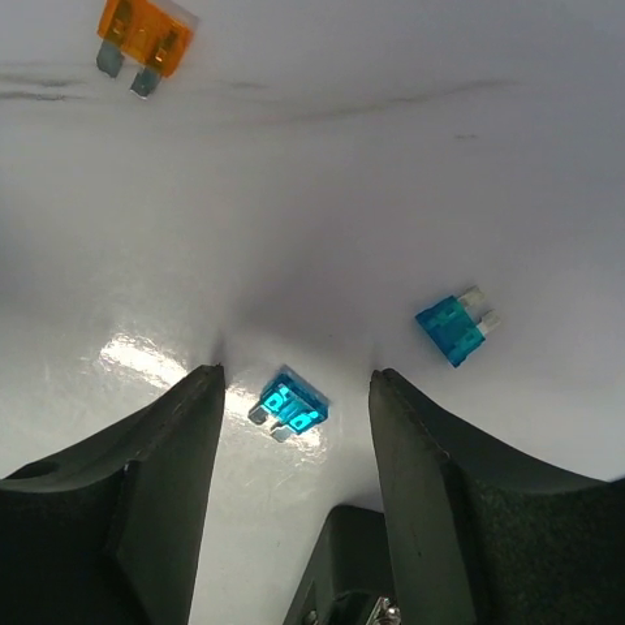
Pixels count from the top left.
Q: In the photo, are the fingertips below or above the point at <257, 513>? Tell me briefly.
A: In the photo, the fingertips are above the point at <257, 513>.
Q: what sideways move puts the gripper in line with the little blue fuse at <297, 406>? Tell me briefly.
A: 0.003 m to the right, roughly.
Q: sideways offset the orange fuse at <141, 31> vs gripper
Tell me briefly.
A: Approximately 0.031 m to the left.
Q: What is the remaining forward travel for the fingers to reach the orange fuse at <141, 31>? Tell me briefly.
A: 0.040 m forward.
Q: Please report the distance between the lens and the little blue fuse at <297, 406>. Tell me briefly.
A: 0.153 m from the camera.
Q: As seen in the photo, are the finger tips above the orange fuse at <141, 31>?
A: No.
